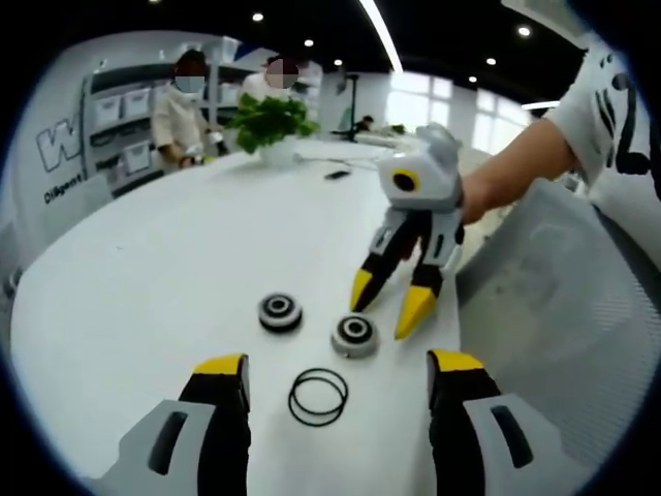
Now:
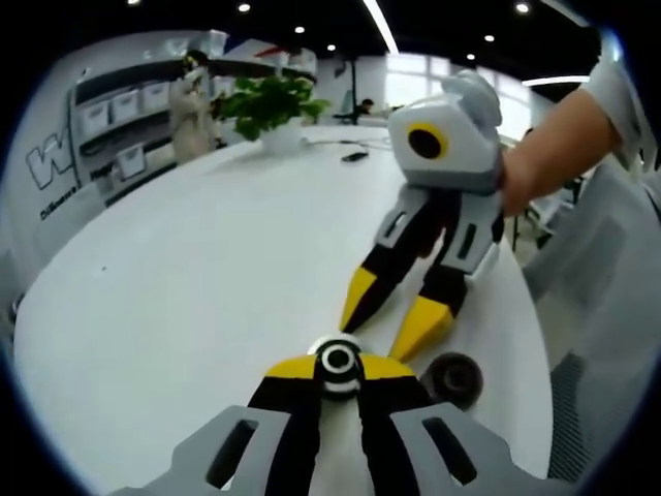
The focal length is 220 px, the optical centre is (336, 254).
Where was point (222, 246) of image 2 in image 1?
[217, 238]
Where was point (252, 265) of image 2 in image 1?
[238, 252]
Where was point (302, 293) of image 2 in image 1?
[268, 272]
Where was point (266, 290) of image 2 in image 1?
[245, 268]
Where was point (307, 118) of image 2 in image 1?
[300, 136]
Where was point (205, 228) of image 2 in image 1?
[205, 225]
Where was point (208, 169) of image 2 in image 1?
[209, 176]
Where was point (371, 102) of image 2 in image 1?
[371, 119]
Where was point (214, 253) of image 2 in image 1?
[211, 243]
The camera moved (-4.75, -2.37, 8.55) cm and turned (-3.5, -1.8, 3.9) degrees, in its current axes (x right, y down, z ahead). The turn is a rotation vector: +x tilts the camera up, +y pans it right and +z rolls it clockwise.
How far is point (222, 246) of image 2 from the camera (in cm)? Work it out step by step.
In image 1: (217, 238)
Lens distortion: too large to triangulate
Depth ≈ 25.4 cm
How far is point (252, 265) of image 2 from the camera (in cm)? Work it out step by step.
In image 1: (238, 252)
Lens distortion: too large to triangulate
Depth ≈ 22.5 cm
